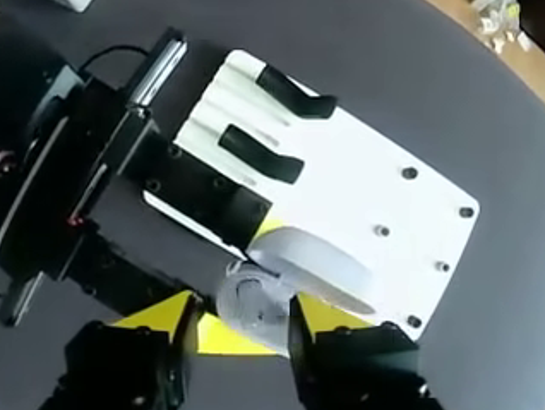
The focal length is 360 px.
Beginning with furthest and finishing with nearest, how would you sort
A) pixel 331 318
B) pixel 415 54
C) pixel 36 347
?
pixel 415 54, pixel 36 347, pixel 331 318

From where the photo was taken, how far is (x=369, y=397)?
7.1 centimetres

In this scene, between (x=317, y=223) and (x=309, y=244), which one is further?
(x=317, y=223)

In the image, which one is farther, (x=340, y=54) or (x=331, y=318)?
(x=340, y=54)

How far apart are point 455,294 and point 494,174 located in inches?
5.46

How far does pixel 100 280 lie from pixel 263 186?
0.665ft

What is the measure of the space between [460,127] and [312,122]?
16.8 cm

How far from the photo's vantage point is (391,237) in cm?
32.4

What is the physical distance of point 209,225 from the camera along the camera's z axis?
125 millimetres

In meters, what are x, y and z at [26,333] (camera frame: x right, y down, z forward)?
(-0.233, 0.132, 0.276)

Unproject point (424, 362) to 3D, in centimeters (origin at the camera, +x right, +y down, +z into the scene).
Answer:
(16.1, 17.1, 33.7)

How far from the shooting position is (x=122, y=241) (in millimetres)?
294

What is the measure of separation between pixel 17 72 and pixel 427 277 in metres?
0.35

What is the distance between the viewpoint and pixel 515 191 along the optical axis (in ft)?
1.17

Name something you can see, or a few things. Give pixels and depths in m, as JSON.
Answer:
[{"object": "case", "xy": [302, 268], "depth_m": 0.107}]

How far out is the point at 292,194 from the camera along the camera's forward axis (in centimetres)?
31.0

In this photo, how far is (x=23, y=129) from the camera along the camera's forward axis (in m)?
0.09

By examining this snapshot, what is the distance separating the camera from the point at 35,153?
0.335 feet
